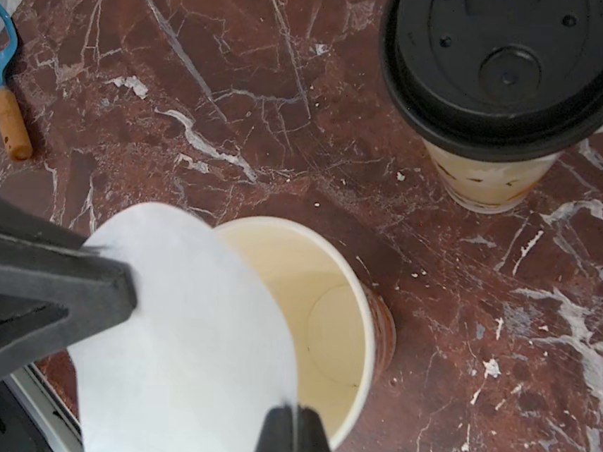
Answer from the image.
Query: What's the depth of pixel x=600, y=302 in this frame in millimeters?
Result: ~297 millimetres
Query: Need to know the nearer one: pixel x=229, y=96 or pixel x=540, y=154.
Result: pixel x=540, y=154
Query: Can you tell how far pixel x=318, y=56 is from the camera in millimeters?
Result: ~385 millimetres
Query: how much farther is pixel x=381, y=151 compared to pixel x=119, y=269
Measure in millimeters.
Result: ~226 millimetres
Query: Depth reading at pixel x=415, y=262 in millimeters?
Result: ~335 millimetres
Query: How far do you reckon pixel x=381, y=151 is from pixel x=318, y=56 in millimeters?
Result: ~96 millimetres
